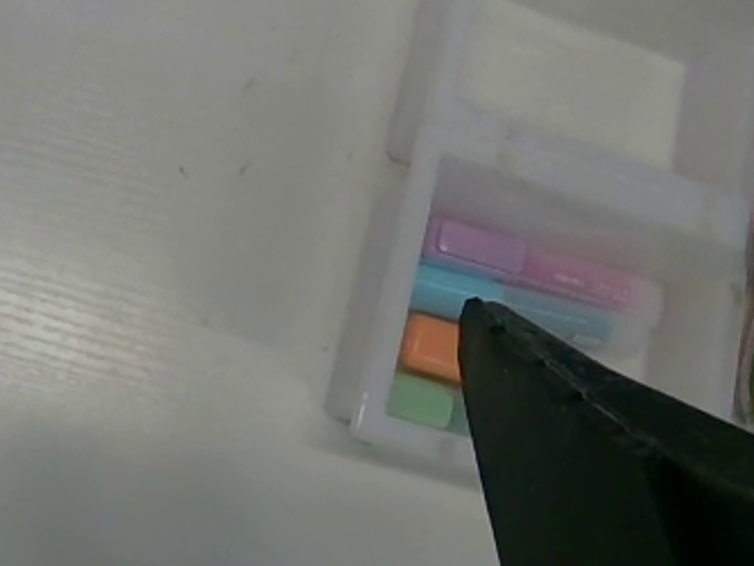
Please report the distance between the fingertips and the pink highlighter seen at (x=458, y=245). Tell me briefly.
The pink highlighter seen at (x=458, y=245) is located 10.1 inches from the end effector's fingertips.
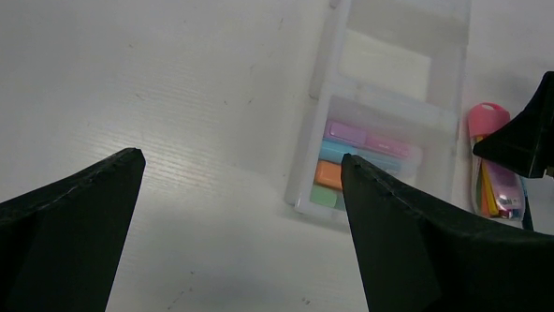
Please report the distance between the fingertips and the pink highlighter seen at (x=353, y=136). Tell me briefly.
The pink highlighter seen at (x=353, y=136) is located 10.6 inches from the end effector's fingertips.
